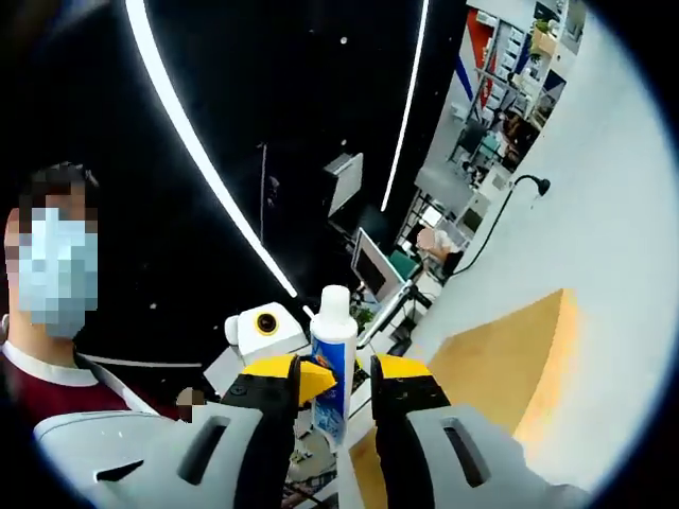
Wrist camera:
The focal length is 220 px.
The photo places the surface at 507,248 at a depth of 0.42 metres.
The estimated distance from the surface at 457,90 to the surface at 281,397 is 5.94 metres.
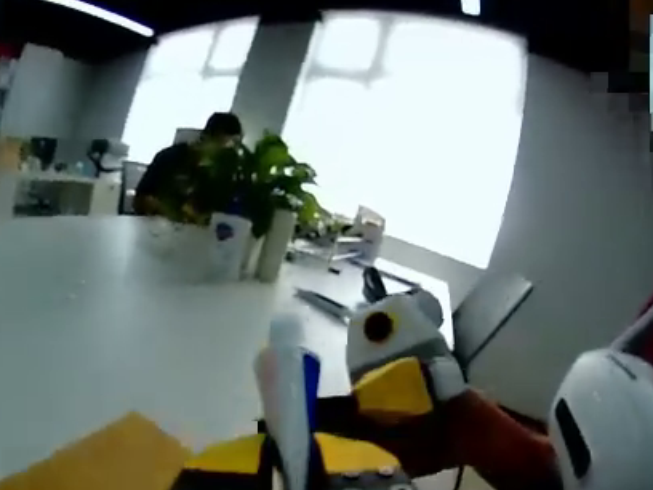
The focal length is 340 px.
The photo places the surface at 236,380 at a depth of 0.35 metres.
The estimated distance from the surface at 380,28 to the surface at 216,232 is 2.69 metres.
